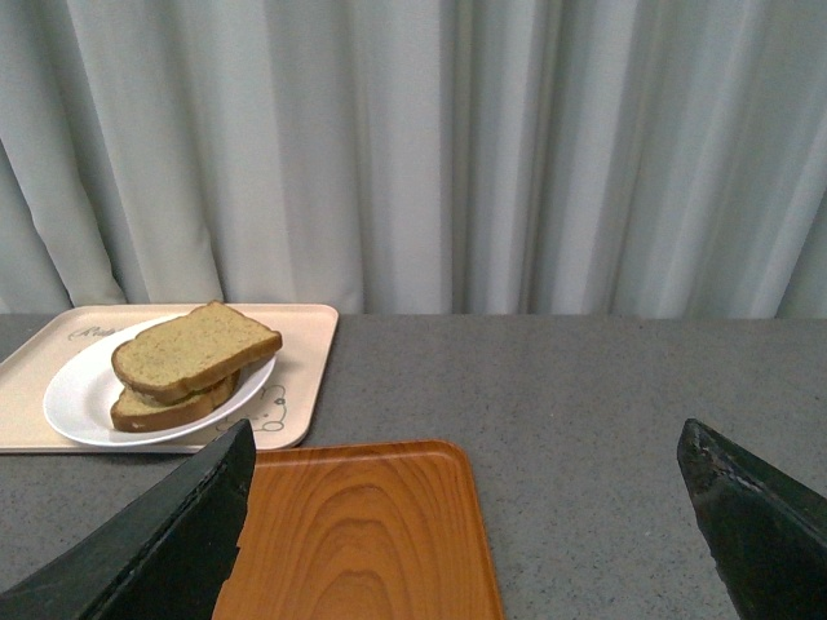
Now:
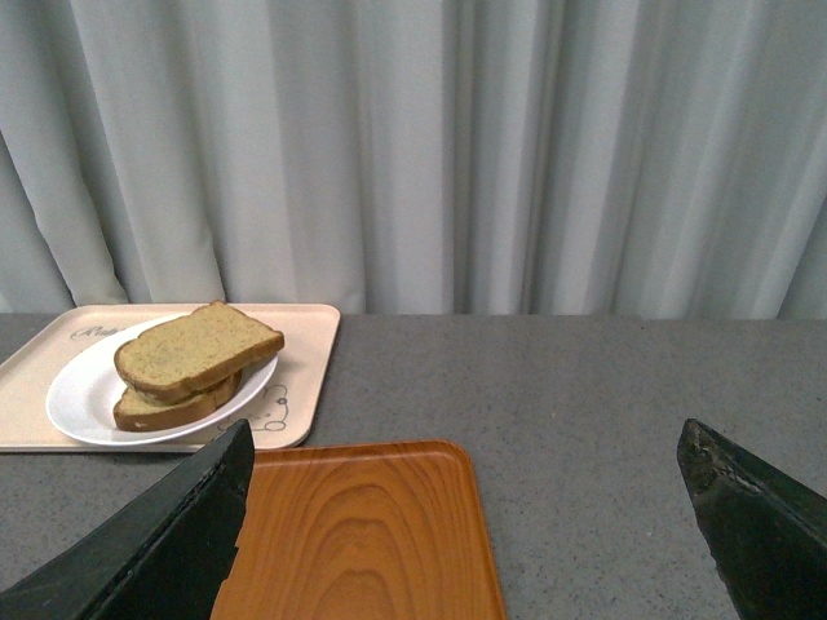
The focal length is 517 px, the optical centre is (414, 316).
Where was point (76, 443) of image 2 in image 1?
[74, 444]
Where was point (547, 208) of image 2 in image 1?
[545, 208]
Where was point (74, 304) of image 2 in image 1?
[71, 304]
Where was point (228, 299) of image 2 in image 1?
[225, 299]
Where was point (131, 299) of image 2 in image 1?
[128, 299]
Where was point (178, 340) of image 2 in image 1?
[176, 341]
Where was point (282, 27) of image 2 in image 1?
[279, 27]
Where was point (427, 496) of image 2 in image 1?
[425, 496]
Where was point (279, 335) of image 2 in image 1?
[277, 335]
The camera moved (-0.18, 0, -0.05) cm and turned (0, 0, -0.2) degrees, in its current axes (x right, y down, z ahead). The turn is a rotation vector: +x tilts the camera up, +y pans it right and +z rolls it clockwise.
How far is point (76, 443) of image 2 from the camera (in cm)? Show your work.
Match in image 1: (74, 444)
Lens distortion: small
With the camera's turn undone = (74, 444) rotated by (0, 0, 0.2) degrees = (74, 443)
Disparity in x = 74 − 76 = -2 px, too small to triangulate
Depth by eye ≈ 48.7 cm
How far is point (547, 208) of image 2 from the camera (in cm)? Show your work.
Match in image 1: (545, 208)
Lens distortion: small
With the camera's turn undone = (545, 208) rotated by (0, 0, 0.2) degrees = (545, 208)
Disparity in x = 545 − 547 = -2 px, too small to triangulate
Depth by eye ≈ 66.8 cm
